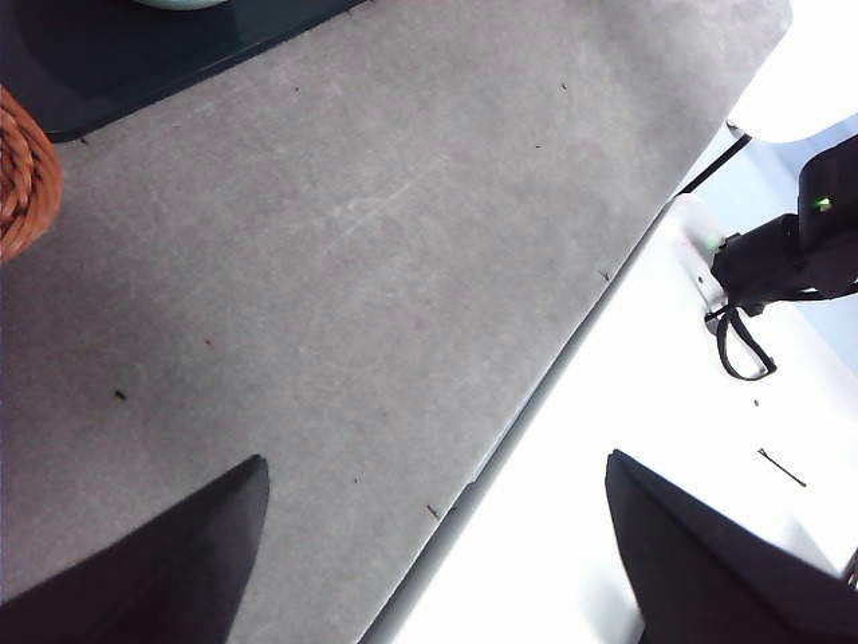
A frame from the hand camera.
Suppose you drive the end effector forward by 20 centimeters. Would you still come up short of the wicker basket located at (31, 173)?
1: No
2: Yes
1
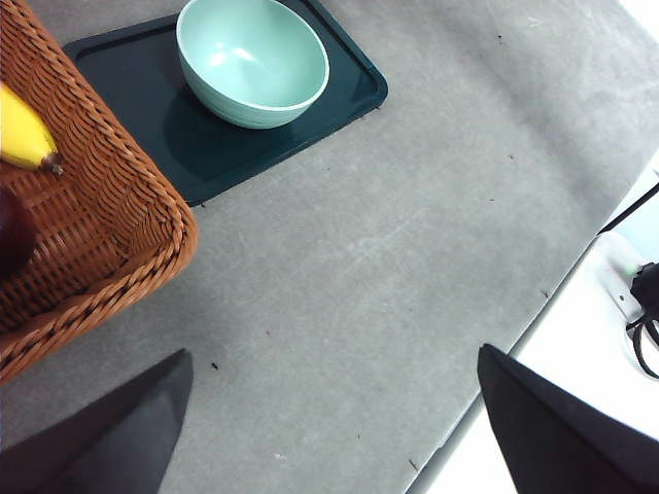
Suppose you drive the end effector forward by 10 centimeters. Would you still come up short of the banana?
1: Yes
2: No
1
